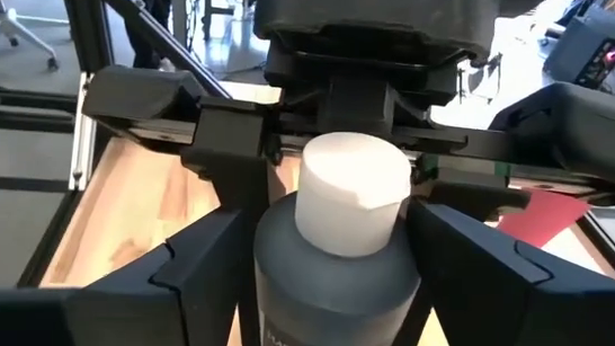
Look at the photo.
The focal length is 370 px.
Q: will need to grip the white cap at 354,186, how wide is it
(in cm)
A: roughly 2.5 cm
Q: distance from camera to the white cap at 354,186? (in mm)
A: roughly 83 mm
